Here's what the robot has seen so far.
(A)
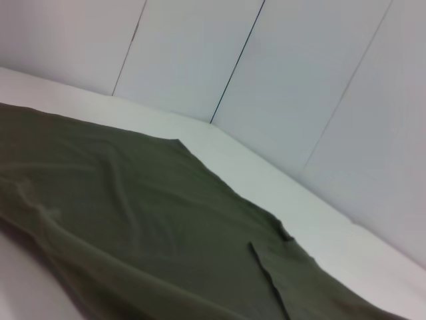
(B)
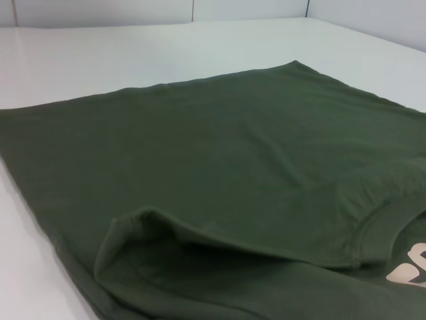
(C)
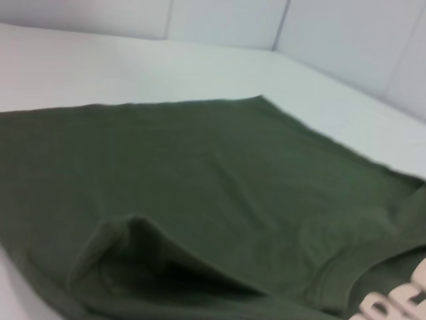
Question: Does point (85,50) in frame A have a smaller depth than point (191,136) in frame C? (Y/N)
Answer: N

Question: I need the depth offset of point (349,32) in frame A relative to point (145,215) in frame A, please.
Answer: 0.549m

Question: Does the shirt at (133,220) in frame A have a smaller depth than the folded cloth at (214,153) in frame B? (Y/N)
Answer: N

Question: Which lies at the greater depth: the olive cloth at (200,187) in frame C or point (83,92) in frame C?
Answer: point (83,92) in frame C

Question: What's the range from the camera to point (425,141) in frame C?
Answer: 0.794m

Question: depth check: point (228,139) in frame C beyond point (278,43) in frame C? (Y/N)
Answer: N

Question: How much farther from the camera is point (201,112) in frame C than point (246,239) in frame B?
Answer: 0.319m

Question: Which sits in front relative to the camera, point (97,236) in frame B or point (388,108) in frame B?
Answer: point (97,236) in frame B

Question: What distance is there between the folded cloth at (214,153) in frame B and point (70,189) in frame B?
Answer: 0.150m

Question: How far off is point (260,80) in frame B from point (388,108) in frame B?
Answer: 0.197m

